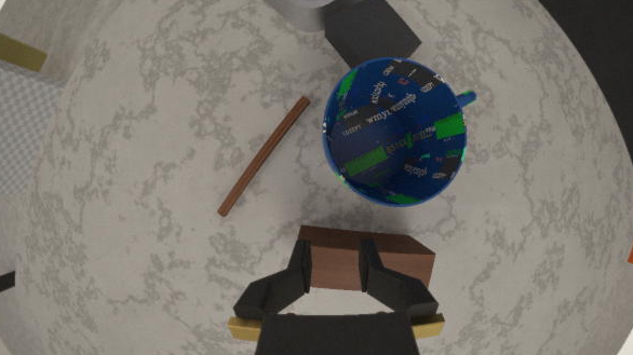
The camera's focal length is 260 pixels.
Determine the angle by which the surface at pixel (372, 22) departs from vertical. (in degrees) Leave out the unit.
90

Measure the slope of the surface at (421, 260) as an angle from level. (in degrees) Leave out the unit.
0

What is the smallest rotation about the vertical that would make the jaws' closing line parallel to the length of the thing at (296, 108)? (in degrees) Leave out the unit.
52

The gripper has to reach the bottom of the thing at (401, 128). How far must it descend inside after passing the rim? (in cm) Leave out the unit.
9.0

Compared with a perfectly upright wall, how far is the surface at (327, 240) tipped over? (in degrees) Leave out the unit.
0

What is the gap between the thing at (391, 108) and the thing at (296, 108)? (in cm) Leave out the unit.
2.7

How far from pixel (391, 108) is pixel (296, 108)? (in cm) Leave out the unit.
8.7

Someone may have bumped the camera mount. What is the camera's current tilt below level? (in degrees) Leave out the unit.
88

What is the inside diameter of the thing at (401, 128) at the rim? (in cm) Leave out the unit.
8.9

